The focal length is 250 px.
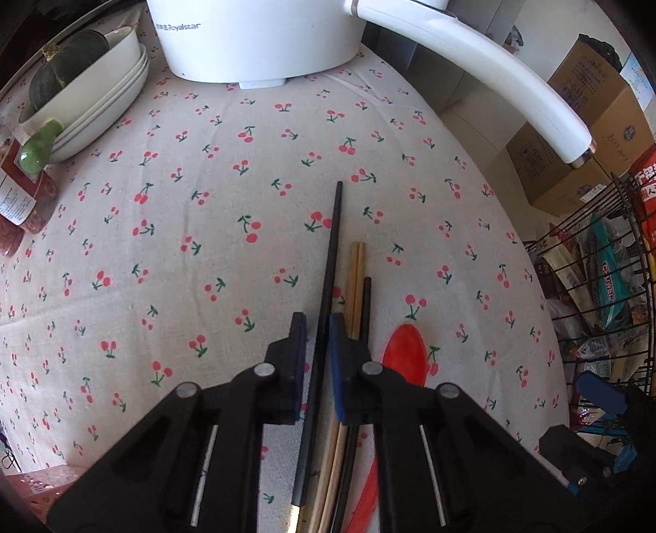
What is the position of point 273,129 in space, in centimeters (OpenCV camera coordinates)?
(-3.2, -9.6, 16.9)

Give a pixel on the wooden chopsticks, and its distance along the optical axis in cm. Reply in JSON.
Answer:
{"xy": [355, 279], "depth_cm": 13.6}

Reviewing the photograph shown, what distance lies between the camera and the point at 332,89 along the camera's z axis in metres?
0.192

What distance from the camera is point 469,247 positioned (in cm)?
15.3

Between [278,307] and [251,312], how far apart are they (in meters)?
0.014

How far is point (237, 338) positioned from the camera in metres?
0.123

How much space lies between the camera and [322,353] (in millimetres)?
123

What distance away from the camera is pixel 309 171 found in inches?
6.27

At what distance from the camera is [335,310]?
132 mm

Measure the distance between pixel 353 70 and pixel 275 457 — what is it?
32.5 cm

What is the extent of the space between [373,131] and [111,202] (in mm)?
209

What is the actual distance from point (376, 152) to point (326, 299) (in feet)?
0.373

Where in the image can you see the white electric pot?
(254, 37)

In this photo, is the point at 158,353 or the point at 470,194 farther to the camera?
the point at 470,194

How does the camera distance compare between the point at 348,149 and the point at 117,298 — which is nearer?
the point at 117,298

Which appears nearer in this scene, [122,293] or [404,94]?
[122,293]

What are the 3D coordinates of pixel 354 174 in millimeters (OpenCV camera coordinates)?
(25, -56, 162)

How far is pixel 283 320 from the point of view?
128 mm

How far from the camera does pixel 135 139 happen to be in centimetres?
15.7
